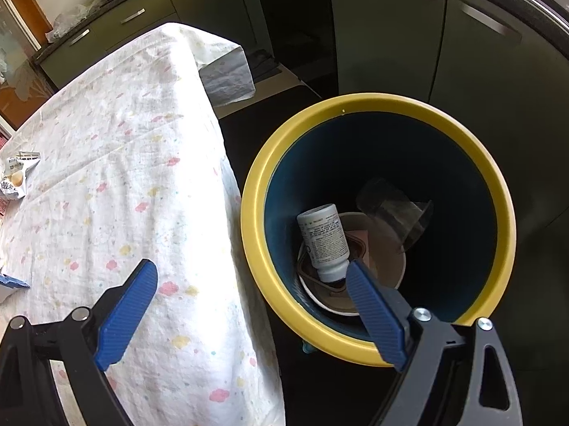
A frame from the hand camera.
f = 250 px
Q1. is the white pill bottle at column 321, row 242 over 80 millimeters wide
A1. nope

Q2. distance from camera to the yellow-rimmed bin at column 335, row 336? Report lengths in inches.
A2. 5.1 inches

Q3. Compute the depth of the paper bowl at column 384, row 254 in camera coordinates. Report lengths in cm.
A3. 27.8 centimeters

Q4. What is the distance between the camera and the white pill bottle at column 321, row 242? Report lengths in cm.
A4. 25.8 centimeters

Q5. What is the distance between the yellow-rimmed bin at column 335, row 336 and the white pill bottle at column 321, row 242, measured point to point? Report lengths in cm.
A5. 13.7 centimeters

